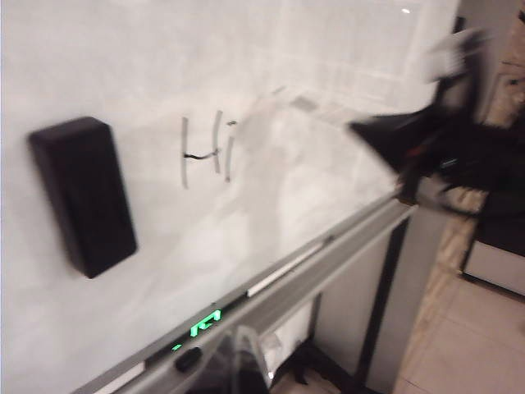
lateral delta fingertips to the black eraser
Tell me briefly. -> Looks like 0.131 metres left.
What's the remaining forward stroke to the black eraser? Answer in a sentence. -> That'd be 0.177 metres.
